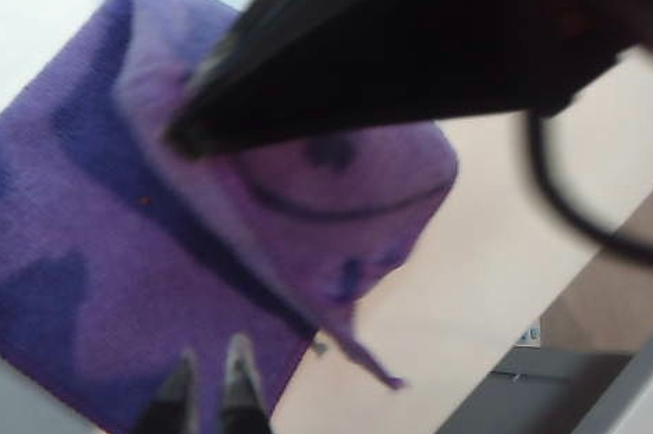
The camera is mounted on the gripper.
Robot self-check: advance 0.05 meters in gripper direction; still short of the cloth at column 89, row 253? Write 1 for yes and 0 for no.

1

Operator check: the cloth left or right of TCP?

left

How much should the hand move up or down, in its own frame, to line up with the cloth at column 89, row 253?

0.076 meters down

